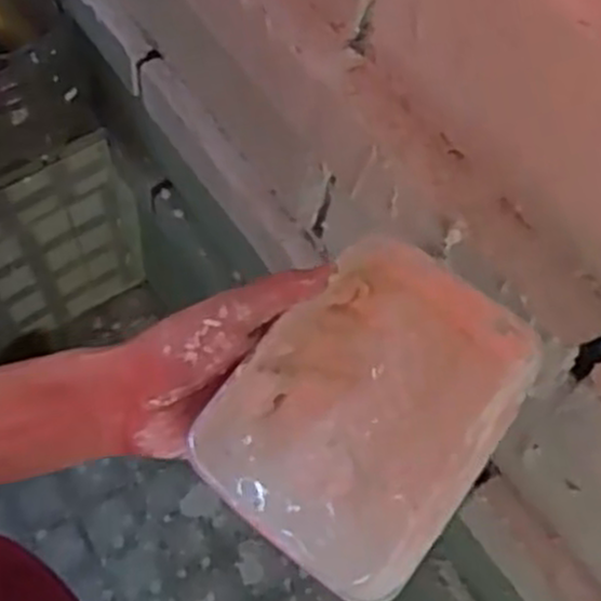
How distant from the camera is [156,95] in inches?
38.06

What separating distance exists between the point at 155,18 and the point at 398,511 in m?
0.74

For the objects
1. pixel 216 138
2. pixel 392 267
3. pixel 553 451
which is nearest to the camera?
pixel 392 267

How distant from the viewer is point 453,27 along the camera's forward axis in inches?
21.32

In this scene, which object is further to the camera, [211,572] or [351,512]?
[211,572]

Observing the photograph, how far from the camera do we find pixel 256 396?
0.42m

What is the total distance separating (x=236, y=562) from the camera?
150.2 centimetres

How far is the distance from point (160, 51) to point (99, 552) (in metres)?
0.91

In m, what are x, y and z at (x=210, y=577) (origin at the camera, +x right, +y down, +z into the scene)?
(-0.159, 0.477, 1.487)

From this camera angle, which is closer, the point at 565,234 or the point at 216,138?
the point at 565,234

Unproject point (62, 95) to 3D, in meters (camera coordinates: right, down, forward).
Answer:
(-0.323, -0.277, 1.085)

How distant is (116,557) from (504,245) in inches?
44.32

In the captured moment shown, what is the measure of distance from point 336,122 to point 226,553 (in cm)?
105.1

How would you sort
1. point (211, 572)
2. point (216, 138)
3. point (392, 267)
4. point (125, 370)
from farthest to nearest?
point (211, 572)
point (216, 138)
point (392, 267)
point (125, 370)

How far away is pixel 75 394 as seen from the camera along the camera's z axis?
0.40 m

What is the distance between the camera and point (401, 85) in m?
0.62

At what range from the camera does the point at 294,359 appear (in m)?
0.44

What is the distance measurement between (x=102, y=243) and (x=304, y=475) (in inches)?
46.35

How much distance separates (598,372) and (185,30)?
2.057 feet

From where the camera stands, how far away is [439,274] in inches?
17.79

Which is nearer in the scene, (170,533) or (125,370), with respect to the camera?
(125,370)

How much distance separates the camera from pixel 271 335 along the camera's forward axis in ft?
1.36

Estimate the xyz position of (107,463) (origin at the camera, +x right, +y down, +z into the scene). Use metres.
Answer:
(-0.349, 0.290, 1.512)
